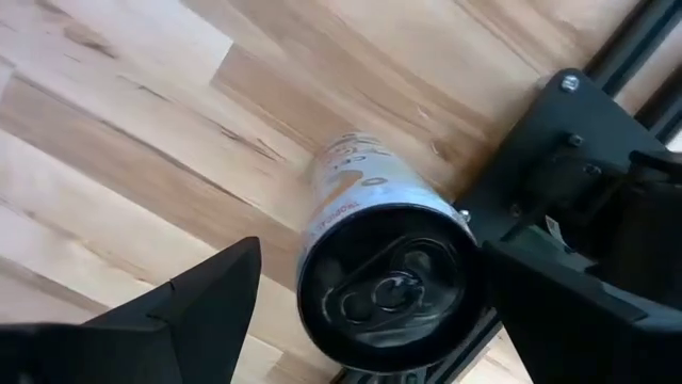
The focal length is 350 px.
**Question:** Give the horizontal offset in the image from the fingertips to the pale upright can seen at <389, 278>. Reply in plain English.
**Answer:** Looks like 0.002 m right.

**Question:** Can you tell how far the pale upright can seen at <389, 278> is from the camera? Reply in plain English.
**Answer:** Roughly 0.101 m.

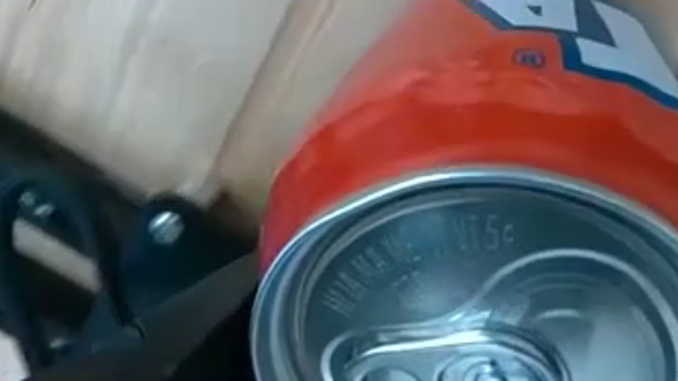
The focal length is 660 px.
**Question:** Can you tell how far the orange-red soda can seen at <516, 292> is from the camera? Reply in plain English.
**Answer:** Roughly 0.071 m.

